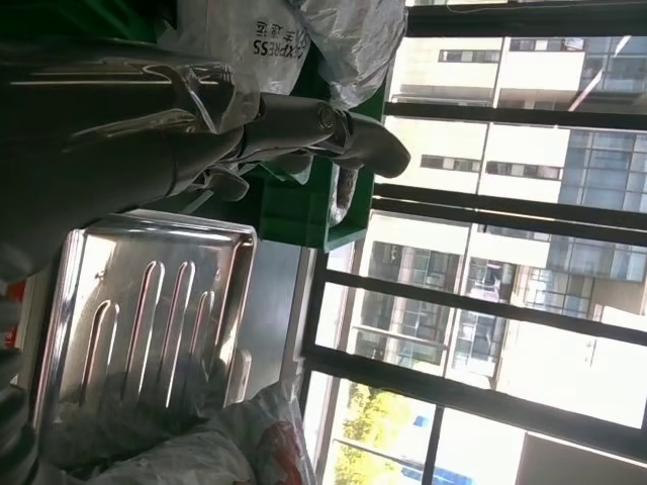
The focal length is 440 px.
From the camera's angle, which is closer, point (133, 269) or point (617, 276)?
point (133, 269)

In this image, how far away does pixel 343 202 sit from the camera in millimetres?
647

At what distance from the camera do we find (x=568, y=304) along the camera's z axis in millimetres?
1972

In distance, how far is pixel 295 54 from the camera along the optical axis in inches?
11.23

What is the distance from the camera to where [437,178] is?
2.252 meters

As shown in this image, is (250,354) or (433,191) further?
(433,191)

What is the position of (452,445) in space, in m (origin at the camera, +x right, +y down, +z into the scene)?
(0.621, 0.983, 2.156)

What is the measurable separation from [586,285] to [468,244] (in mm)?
513

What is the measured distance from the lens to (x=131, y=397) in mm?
302

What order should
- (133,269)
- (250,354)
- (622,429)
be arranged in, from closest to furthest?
(133,269) → (250,354) → (622,429)

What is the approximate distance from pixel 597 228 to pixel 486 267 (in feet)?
1.565

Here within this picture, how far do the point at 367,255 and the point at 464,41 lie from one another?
1.228 metres

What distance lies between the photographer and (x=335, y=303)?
2.328 m

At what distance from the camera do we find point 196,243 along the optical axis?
344 mm

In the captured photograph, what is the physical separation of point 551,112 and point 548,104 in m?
0.078

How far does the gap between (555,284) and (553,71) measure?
40.41 inches

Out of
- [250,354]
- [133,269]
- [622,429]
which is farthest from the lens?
[622,429]

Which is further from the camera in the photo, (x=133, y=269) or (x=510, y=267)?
(x=510, y=267)

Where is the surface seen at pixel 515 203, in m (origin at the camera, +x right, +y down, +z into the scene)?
(0.883, -0.181, 2.077)

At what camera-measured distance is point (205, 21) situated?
0.726 feet

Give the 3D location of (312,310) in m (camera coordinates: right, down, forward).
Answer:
(-0.062, 0.367, 2.356)

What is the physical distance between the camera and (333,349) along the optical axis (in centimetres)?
230.2

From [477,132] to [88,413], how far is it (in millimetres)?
2247
